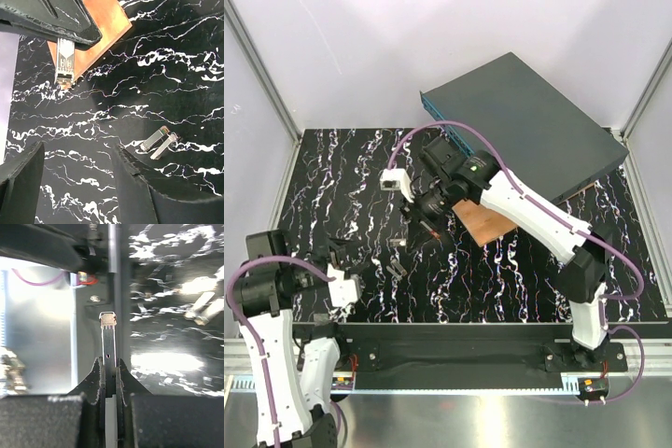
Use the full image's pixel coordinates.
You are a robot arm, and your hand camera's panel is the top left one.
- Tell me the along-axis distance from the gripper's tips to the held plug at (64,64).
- The approach-axis offset between the TCP and the held plug at (64,64) is 2.4 in.
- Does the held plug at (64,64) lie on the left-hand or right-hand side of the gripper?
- To grasp the held plug at (64,64), the jaws have to slide left.
